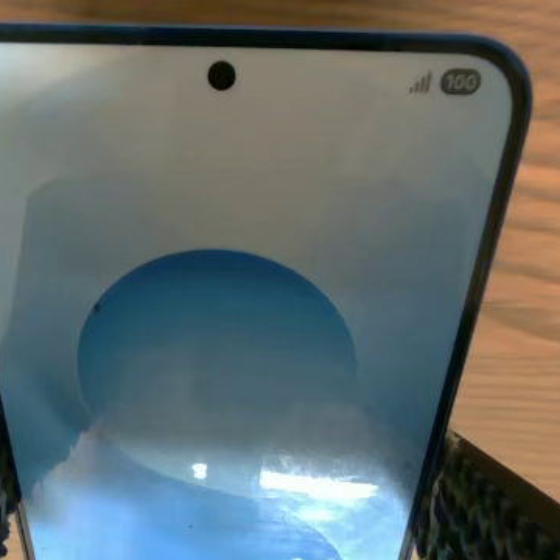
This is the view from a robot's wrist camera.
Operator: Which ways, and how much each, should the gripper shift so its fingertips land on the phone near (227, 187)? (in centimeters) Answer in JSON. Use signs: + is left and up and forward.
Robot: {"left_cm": -0.2, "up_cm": 5.3, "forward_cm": -0.3}
